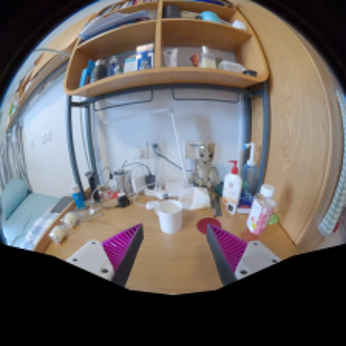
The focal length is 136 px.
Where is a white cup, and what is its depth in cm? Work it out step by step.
Pixel: (169, 215)
Edge pixels: (159, 217), (181, 217)
Size in the image = 181 - 159 = 22 px
Real size ≈ 6.4 cm
Distance from the camera = focal length * real size / size in the image = 136 * 6.4 / 22 = 39.6 cm
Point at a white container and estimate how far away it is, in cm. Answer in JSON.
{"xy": [196, 196], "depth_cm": 52.3}
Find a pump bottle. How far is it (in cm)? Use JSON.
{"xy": [233, 187], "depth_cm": 48.1}
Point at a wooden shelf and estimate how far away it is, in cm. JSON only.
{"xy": [162, 81], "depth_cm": 42.4}
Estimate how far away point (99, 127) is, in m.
0.63
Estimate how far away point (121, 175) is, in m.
0.57
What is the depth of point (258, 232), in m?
0.28
